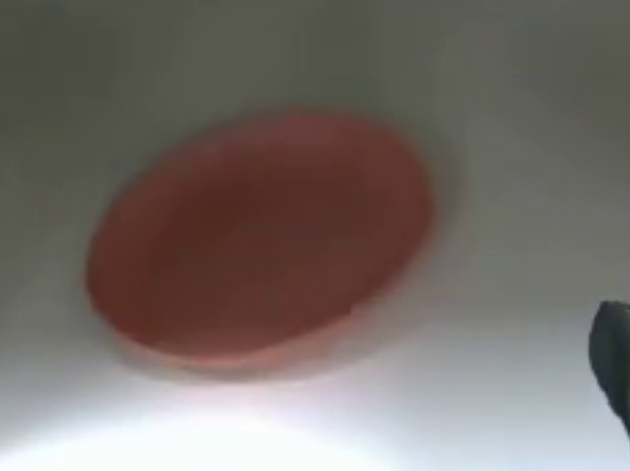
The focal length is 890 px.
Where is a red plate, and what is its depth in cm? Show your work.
Position in the image: (261, 236)
Endpoints: (141, 351), (382, 120)
Size in pixels = √((382 - 141)² + (351 - 120)²) = 334 px
Physical size ≈ 16.9 cm
Distance from the camera = focal length · physical size / size in pixels = 890 · 16.9 / 334 = 45.0 cm
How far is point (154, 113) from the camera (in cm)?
55.6
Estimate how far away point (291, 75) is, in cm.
54.4
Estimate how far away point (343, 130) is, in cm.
44.9
